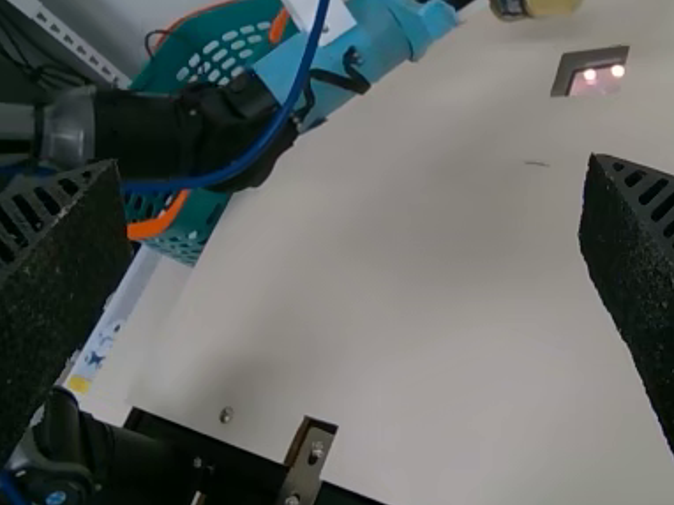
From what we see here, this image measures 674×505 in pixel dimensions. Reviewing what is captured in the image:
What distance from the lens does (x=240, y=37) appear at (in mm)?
1019

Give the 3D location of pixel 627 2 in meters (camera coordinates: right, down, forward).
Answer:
(0.258, -0.222, 0.579)

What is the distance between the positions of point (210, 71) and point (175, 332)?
469mm

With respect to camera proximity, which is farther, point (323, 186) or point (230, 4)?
point (230, 4)

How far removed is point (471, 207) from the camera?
57.5 cm

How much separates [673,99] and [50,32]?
1.12m

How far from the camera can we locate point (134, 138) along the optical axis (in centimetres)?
40.7

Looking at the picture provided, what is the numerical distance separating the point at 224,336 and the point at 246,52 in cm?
51.9

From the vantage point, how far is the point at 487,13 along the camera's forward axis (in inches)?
27.06

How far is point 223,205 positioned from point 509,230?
0.37 m

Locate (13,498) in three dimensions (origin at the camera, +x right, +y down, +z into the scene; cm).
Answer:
(-21.4, 16.2, 49.5)

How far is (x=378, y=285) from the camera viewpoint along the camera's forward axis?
0.60 meters

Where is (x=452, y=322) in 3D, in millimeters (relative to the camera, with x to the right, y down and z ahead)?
(89, 53, 532)

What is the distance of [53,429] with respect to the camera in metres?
0.53

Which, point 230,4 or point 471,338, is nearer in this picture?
point 471,338

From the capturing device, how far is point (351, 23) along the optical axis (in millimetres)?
402

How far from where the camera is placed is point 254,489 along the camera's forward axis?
0.58 meters

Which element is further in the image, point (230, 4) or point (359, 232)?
point (230, 4)

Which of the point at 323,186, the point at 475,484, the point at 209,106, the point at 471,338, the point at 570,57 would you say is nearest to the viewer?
the point at 209,106

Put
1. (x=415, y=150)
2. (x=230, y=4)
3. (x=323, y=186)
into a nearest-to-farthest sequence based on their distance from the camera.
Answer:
1. (x=415, y=150)
2. (x=323, y=186)
3. (x=230, y=4)

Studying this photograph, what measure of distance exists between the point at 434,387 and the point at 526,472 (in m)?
0.10

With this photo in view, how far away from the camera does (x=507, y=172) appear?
56.9cm
